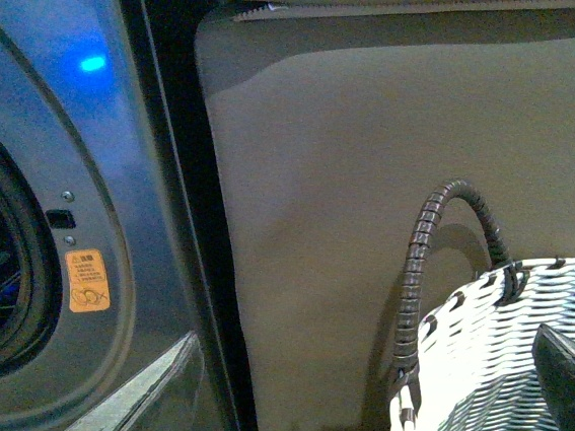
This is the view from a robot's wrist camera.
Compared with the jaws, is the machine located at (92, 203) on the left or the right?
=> left
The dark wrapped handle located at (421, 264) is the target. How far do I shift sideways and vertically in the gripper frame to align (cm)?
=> 3.9 cm to the right, 3.5 cm down
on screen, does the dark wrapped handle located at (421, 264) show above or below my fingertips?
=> above
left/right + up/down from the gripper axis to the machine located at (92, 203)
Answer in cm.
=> 17.8 cm to the left, 4.8 cm down
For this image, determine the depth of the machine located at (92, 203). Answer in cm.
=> 29.2 cm
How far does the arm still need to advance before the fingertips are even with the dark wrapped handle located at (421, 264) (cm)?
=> 9.1 cm
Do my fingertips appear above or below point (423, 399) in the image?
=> above
